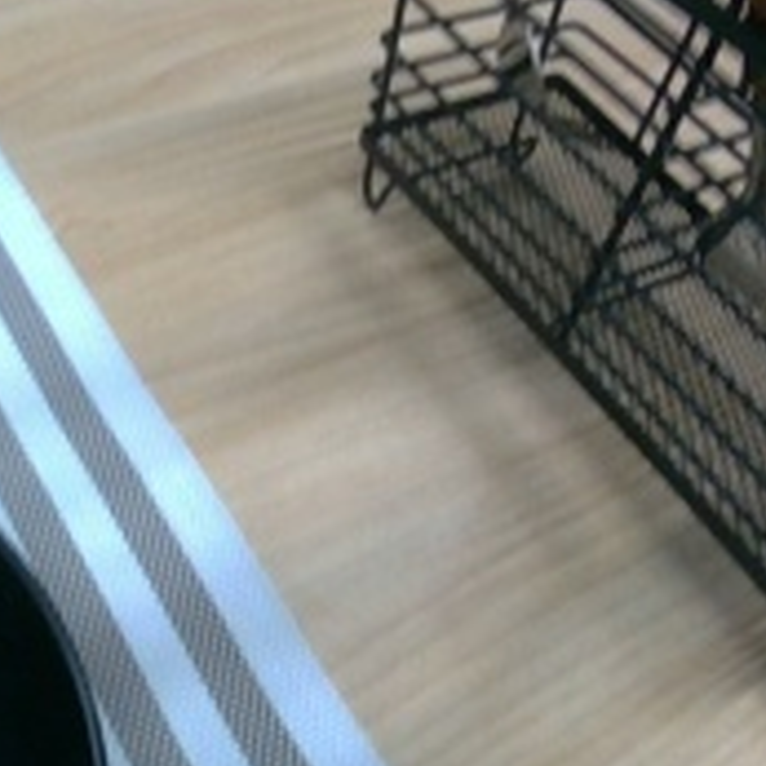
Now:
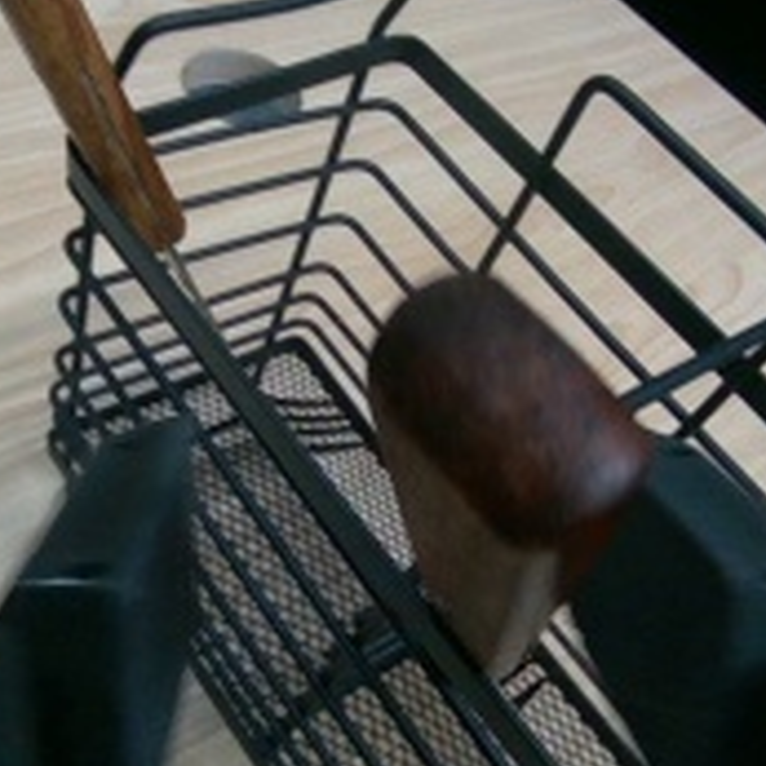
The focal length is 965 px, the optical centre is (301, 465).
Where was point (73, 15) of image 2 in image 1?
out of view
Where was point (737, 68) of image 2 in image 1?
out of view
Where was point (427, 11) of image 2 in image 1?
out of view
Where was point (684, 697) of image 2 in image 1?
on the gripper
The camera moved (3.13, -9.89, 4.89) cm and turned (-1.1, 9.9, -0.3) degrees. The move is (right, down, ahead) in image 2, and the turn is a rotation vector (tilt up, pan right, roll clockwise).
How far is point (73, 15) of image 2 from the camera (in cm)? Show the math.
Match in image 1: out of view, so can't triangulate
Depth ~ 13.4 cm
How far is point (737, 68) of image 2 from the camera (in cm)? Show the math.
Match in image 1: out of view, so can't triangulate
Depth ~ 127.4 cm
